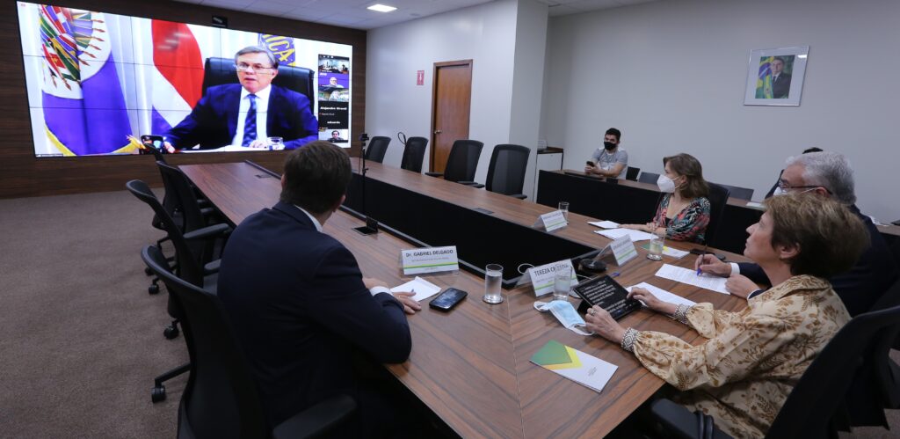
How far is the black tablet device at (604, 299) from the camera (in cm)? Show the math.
Opposite edges: (573, 288), (642, 304)
Actual size ≈ 23.9 cm
Size in the image = sqrt((642 - 573)^2 + (304 - 288)^2) = 71 px
Focal length ≈ 460 px
Depth = focal length * actual size / size in the image = 460 * 23.9 / 71 = 154.8 cm
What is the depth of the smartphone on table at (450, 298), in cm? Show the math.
Opposite edges: (429, 305), (467, 293)
Actual size ≈ 13.7 cm
Size in the image = sqrt((467 - 429)^2 + (305 - 293)^2) = 40 px
Depth = focal length * actual size / size in the image = 460 * 13.7 / 40 = 157.6 cm
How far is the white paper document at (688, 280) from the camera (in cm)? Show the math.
Opposite edges: (655, 273), (729, 292)
Actual size ≈ 31.8 cm
Size in the image = sqrt((729 - 655)^2 + (292 - 273)^2) = 76 px
Depth = focal length * actual size / size in the image = 460 * 31.8 / 76 = 192.5 cm
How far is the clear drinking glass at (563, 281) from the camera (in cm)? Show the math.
Opposite edges: (563, 266), (561, 300)
Actual size ≈ 12.0 cm
Size in the image = sqrt((563 - 561)^2 + (300 - 266)^2) = 34 px
Depth = focal length * actual size / size in the image = 460 * 12.0 / 34 = 162.4 cm
